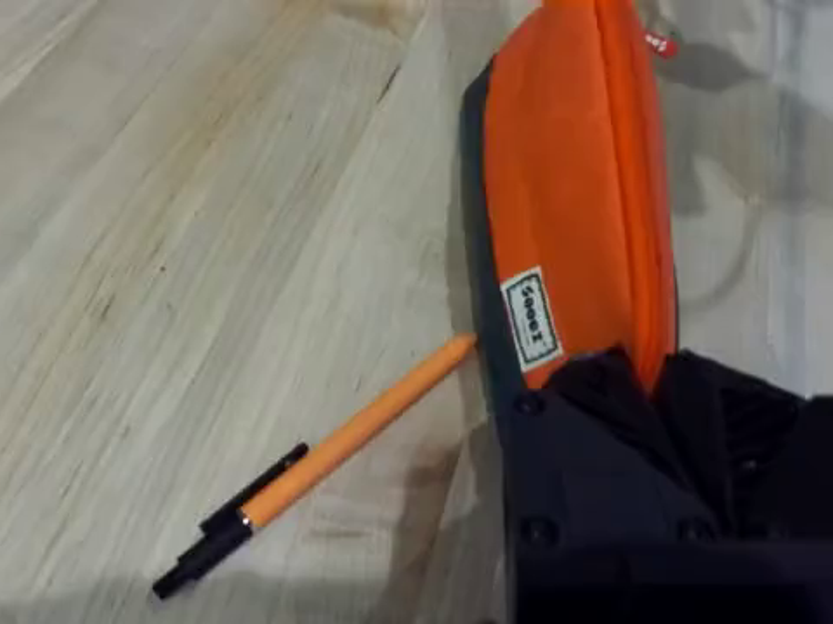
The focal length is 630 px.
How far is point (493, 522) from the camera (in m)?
0.245
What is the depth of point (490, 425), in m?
0.261
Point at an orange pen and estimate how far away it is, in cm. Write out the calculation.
Pixel: (353, 435)
Edge pixels: (152, 590), (469, 333)
Apparent size = sqrt((469 - 152)^2 + (590 - 333)^2) = 408 px
Actual size ≈ 14.3 cm
Depth = focal length * actual size / apparent size = 630 * 14.3 / 408 = 22.1 cm
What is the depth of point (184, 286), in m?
0.251
